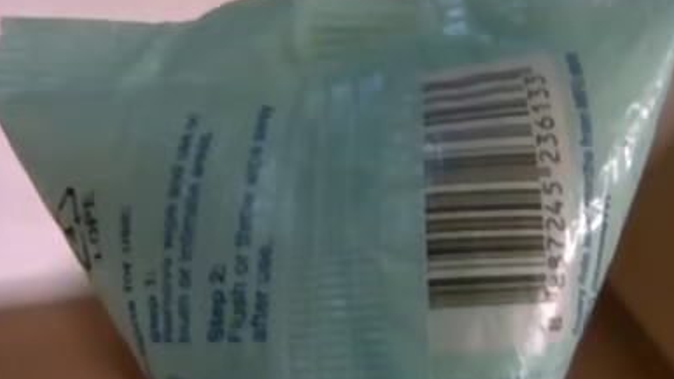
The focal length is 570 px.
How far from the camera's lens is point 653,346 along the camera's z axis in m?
0.920

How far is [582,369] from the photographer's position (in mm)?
793

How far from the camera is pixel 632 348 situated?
34.88 inches

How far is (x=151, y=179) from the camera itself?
0.251ft

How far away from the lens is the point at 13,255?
51.0cm

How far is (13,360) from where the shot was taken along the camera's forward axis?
478 millimetres

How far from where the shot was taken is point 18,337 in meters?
0.492

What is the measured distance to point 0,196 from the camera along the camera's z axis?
17.75 inches
